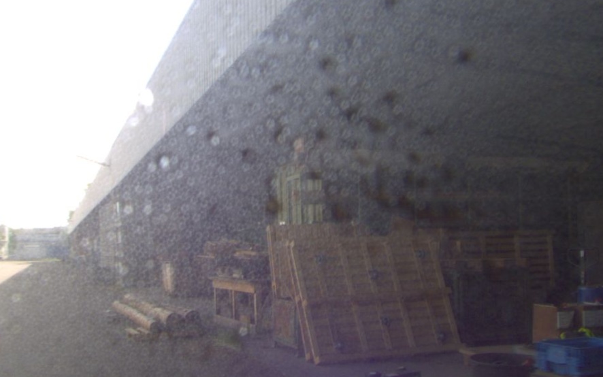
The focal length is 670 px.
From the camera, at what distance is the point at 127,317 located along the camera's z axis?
44.7 ft

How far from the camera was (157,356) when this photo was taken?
28.5 ft

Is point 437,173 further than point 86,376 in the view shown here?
Yes

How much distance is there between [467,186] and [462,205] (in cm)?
32

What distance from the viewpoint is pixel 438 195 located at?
11615 mm

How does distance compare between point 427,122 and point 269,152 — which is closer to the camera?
point 427,122

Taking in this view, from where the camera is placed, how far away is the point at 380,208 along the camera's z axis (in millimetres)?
11732

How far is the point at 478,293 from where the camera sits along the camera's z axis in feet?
32.8

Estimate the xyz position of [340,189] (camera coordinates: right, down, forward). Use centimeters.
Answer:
(63, 3, 1149)

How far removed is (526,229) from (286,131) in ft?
38.3

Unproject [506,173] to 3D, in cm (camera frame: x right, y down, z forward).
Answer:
(365, -21, 1271)

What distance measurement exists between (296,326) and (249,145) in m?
17.8

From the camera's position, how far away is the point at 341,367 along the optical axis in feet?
25.0

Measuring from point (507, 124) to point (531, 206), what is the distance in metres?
7.84

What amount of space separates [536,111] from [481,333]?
10.9 meters

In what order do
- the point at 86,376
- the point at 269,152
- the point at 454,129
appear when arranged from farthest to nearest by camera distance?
the point at 269,152, the point at 454,129, the point at 86,376

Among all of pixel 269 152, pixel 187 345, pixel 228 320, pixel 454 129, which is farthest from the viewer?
pixel 269 152

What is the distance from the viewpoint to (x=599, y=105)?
1777 cm

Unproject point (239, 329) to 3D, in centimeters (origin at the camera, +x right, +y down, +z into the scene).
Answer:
(-103, 225, 1098)

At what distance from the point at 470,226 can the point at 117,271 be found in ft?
62.5

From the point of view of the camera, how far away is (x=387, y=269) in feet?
28.6

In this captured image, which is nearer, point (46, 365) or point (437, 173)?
point (46, 365)

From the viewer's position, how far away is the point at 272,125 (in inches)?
863
